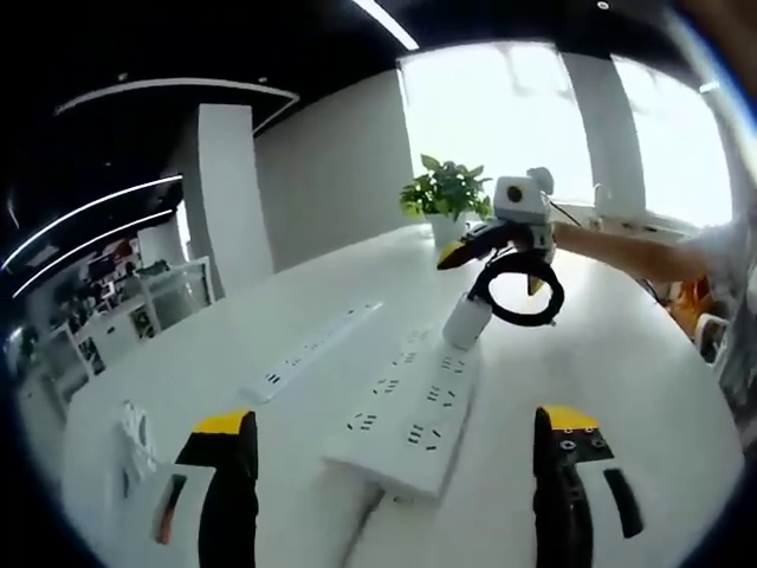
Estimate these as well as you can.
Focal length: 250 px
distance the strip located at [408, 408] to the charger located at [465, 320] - 10.7 cm
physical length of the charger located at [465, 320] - 5.5 cm
